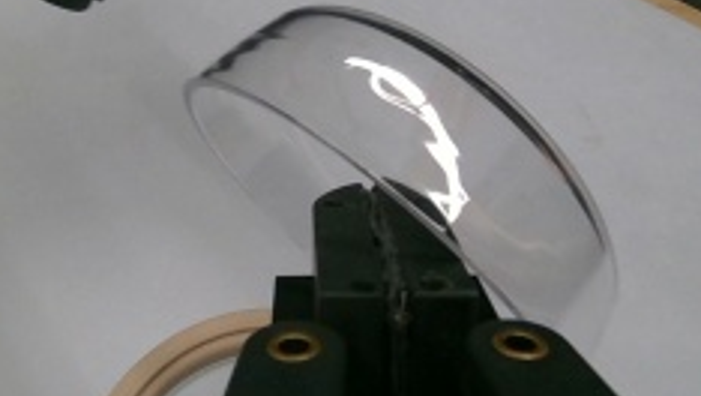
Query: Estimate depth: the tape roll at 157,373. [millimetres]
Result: Approx. 146mm.
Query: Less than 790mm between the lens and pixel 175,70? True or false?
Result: True.
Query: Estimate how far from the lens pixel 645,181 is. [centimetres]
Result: Approx. 31.2cm.
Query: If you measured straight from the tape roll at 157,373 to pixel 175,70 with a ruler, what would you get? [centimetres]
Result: Approx. 24.1cm.
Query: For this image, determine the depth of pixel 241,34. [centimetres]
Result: Approx. 37.6cm.
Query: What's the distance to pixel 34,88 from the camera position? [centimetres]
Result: Approx. 34.3cm.
